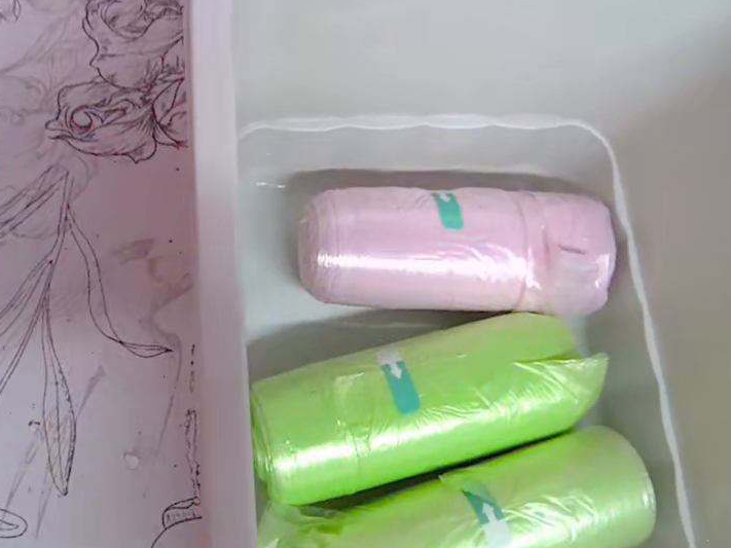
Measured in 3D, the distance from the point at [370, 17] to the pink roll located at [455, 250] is ten centimetres.
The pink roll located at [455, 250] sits thirty centimetres from the camera.
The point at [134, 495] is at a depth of twenty-eight centimetres.
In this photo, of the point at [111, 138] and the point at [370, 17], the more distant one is the point at [111, 138].
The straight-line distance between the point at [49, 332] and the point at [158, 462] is seven centimetres.
